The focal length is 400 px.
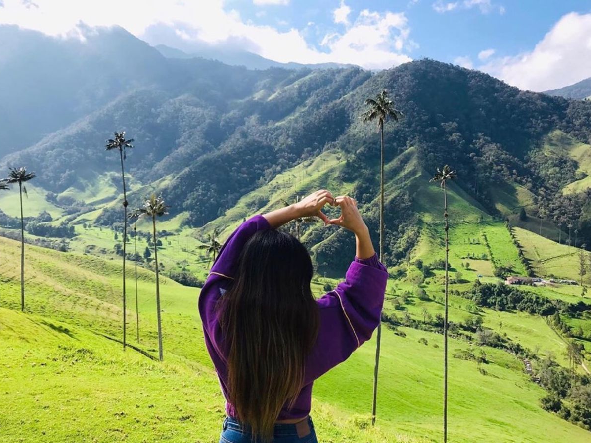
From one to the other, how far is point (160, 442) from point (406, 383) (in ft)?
158

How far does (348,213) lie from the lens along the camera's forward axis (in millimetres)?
2844

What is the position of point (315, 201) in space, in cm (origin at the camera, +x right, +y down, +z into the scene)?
(15, -14, 290)

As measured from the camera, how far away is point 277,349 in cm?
246

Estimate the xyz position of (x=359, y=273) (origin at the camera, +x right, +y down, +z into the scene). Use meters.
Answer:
(0.42, 0.35, 2.66)

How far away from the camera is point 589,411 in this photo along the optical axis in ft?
226

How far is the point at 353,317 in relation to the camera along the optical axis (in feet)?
8.49

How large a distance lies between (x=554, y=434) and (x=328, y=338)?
6819 cm

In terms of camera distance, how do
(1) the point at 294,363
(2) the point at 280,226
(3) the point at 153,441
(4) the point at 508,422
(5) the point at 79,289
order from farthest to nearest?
(5) the point at 79,289 > (4) the point at 508,422 > (3) the point at 153,441 > (2) the point at 280,226 > (1) the point at 294,363

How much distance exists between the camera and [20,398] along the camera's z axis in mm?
14792

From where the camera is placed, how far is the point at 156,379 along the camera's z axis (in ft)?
60.3

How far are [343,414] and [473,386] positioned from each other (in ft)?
137

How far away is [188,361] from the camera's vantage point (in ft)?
141

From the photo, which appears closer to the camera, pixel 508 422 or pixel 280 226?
pixel 280 226

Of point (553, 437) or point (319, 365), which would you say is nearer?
point (319, 365)

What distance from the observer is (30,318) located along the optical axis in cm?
3645

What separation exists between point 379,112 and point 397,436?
20484 mm

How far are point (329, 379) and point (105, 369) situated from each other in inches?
1331

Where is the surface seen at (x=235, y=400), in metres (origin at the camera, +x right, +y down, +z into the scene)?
(-0.39, 1.17, 2.61)

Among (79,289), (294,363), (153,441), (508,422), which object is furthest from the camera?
(79,289)

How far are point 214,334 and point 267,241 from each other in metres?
0.70

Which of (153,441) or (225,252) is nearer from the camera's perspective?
(225,252)

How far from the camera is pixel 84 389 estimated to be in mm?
15881
